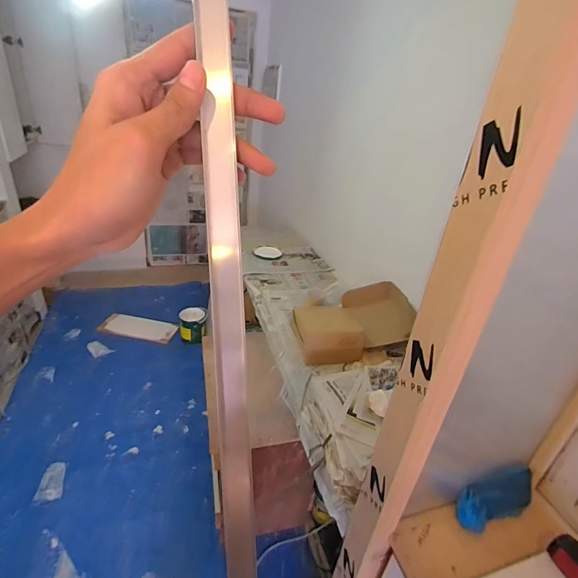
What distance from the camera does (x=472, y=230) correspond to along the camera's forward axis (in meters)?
0.425

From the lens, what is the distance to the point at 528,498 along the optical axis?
34.15 inches

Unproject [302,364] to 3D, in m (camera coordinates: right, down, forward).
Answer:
(0.048, 0.275, 1.319)

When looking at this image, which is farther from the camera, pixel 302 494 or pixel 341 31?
pixel 341 31

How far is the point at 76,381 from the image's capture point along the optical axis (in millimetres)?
2290

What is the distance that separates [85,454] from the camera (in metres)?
1.827

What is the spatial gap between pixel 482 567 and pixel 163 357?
2.224 meters

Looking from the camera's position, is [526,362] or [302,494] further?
[302,494]

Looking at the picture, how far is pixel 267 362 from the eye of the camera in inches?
66.66

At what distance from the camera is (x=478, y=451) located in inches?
41.06

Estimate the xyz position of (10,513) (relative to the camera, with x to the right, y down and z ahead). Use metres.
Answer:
(-1.183, 0.952, 1.524)

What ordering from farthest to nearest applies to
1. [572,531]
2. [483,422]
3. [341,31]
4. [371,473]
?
[341,31]
[483,422]
[572,531]
[371,473]

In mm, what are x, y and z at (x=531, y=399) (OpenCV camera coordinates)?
(587, 267, 869)

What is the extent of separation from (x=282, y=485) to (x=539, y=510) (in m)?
0.829

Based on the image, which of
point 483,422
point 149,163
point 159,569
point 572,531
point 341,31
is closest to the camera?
point 149,163

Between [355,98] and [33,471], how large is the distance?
102.33 inches

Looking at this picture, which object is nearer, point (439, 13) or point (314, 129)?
point (439, 13)

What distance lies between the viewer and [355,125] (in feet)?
7.013

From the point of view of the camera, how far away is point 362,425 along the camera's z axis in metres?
0.968

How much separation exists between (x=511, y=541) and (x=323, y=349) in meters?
0.716

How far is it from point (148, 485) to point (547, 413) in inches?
66.22

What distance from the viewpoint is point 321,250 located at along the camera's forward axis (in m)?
2.389

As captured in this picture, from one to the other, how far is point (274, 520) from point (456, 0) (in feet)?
7.485
